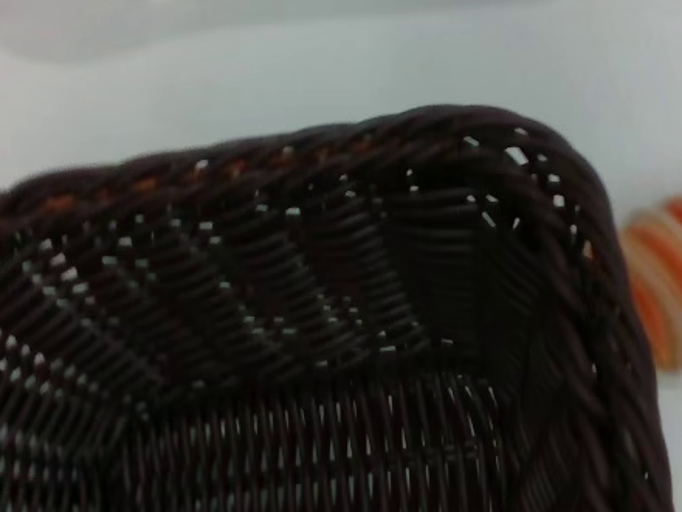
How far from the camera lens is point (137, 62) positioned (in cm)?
46.1

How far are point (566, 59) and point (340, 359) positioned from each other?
174 mm

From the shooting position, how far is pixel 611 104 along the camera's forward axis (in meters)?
0.423

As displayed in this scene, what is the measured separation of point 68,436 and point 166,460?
0.129 feet

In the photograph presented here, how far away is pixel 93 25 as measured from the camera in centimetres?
47.0

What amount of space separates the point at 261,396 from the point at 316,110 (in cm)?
13.7

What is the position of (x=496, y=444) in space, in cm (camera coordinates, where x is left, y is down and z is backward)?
(-6.2, 7.5, -36.7)

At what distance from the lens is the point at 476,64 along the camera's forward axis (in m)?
0.437

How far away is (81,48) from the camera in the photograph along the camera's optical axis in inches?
18.39

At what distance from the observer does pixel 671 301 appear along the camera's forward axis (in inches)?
14.00

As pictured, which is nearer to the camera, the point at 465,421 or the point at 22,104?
the point at 465,421

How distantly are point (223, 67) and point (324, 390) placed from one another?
16.6 cm

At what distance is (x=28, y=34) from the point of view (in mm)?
473

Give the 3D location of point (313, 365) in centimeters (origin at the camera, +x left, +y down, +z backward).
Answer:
(1.1, 4.6, -39.1)

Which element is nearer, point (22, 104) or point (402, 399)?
point (402, 399)

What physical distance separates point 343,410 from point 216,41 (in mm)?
191

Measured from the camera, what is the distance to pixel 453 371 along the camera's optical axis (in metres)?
0.382

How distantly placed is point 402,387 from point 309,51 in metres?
0.169

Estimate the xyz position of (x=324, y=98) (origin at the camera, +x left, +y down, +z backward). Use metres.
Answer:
(0.007, -0.073, -0.443)

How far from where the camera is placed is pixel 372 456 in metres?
0.375
